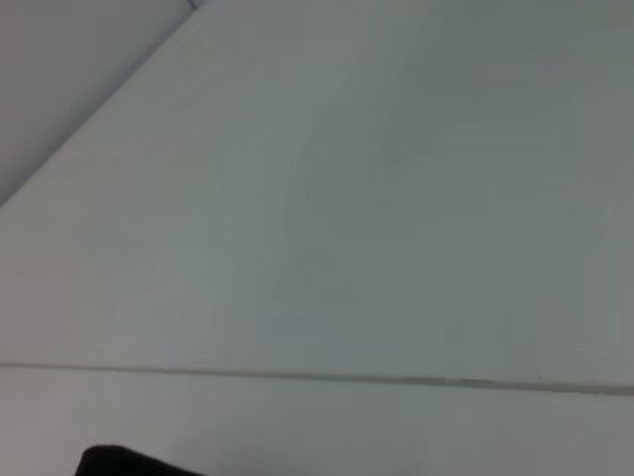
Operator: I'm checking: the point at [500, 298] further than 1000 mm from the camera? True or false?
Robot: False
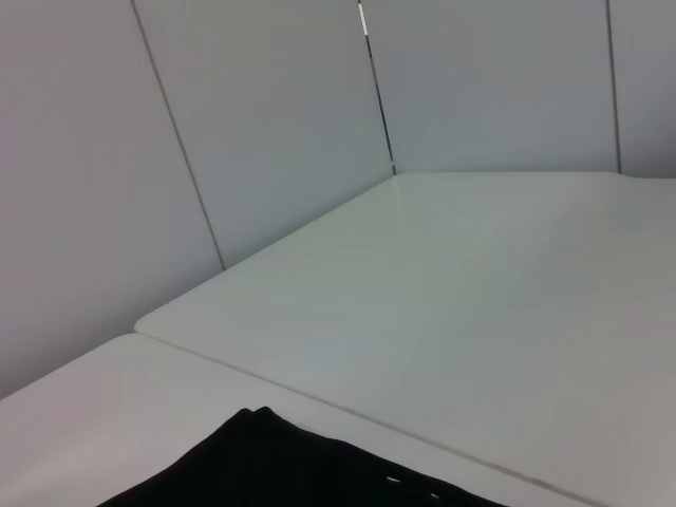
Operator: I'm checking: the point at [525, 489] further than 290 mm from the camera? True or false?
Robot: True
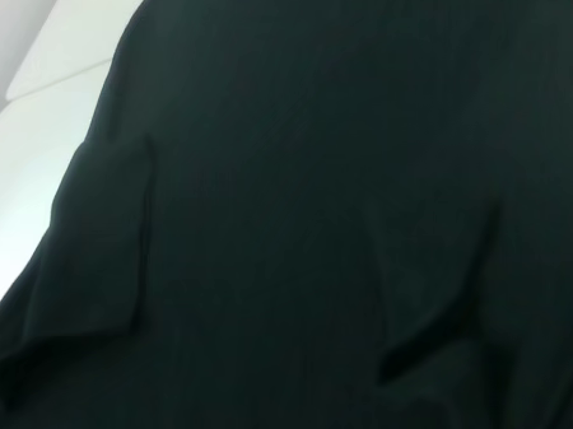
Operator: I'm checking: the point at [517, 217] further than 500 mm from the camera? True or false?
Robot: False
